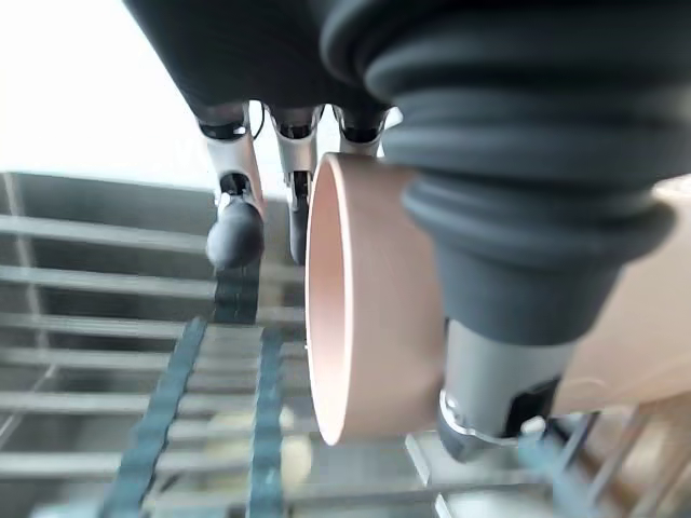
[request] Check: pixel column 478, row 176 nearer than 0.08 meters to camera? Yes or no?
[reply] yes
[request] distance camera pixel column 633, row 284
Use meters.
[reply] 0.085
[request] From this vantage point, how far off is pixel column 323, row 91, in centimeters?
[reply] 8.9
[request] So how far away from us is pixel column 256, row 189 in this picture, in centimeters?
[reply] 15.0
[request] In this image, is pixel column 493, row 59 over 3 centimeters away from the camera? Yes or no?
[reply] yes
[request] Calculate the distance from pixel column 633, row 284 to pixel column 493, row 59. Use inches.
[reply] 2.8
